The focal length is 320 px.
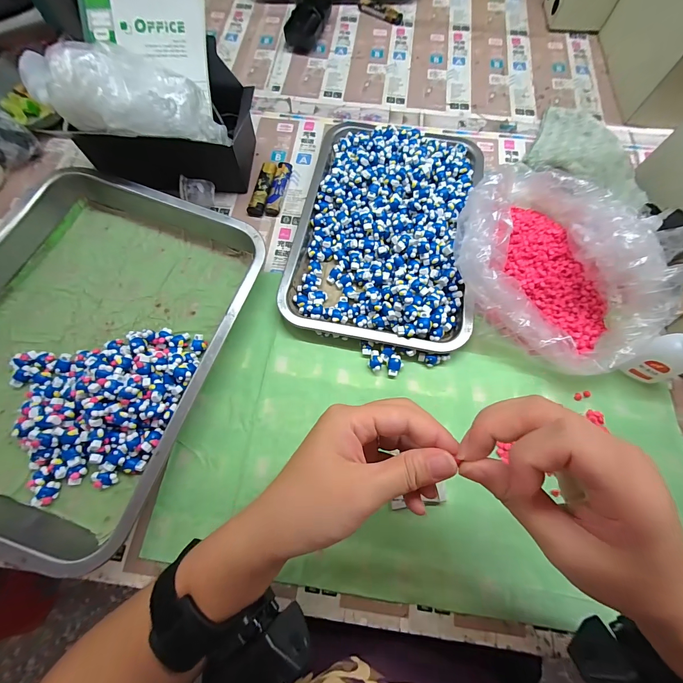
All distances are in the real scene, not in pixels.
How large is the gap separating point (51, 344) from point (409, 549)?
412 mm

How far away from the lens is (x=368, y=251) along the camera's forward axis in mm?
374

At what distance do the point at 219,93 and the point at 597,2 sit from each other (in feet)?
1.981

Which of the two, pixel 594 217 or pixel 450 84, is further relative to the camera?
pixel 450 84

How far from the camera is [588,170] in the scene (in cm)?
39.7

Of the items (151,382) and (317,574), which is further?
(151,382)

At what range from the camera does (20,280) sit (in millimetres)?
344

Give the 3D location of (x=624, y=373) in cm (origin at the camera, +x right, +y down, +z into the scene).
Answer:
(29.5, 3.3, 33.6)

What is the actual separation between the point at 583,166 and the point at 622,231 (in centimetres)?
17.0

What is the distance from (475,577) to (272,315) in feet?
1.028

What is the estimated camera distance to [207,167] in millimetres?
392

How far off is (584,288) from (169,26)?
54.8 centimetres

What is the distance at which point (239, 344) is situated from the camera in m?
0.350

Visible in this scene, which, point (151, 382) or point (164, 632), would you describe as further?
point (151, 382)

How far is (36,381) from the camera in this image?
0.314 meters

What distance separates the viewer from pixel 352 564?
27.5 centimetres

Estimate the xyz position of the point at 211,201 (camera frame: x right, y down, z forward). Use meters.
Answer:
(-0.164, -0.176, 0.401)

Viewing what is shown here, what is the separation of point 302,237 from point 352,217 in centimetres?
6.4

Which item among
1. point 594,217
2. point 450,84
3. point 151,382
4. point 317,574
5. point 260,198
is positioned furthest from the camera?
point 450,84

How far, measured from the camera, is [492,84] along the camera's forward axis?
0.501 metres

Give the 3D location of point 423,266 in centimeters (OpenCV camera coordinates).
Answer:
(9.0, -8.3, 35.5)

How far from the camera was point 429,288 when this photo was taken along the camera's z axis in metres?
0.338

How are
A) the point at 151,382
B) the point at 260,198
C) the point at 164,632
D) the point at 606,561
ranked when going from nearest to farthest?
the point at 606,561
the point at 164,632
the point at 151,382
the point at 260,198
